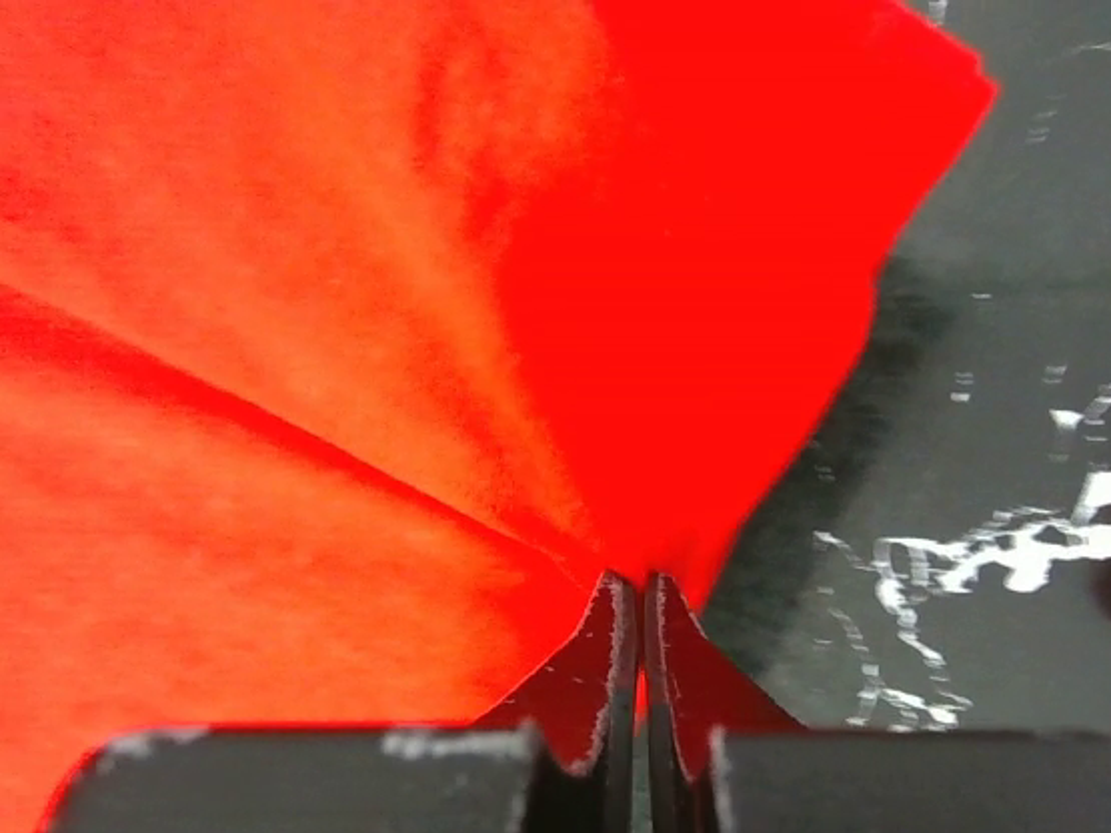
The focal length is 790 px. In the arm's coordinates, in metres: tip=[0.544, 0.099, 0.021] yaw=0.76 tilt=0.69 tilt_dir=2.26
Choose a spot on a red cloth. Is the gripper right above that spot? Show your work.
Red cloth: at (415, 315)
Spot straight below the gripper: (637, 581)
Error right in the image ≈ -0.039 m
Error up in the image ≈ 0.052 m
Image right, in the arm's axes = (cos(yaw), sin(yaw)) = (cos(0.76), sin(0.76)) = (0.725, 0.689)
Image up, in the arm's axes = (-sin(yaw), cos(yaw)) = (-0.689, 0.725)
Move = error right × image right + error up × image up = -0.039 × (0.725, 0.689) + 0.052 × (-0.689, 0.725) = (-0.064, 0.011) m
New position = tip + move = (0.544, 0.099) + (-0.064, 0.011) = (0.480, 0.110) m
Length of the move = √((-0.064)² + 0.011²) = 0.065 m
Lined up (within 0.02 m)? 0.065 ≥ 0.02, so no
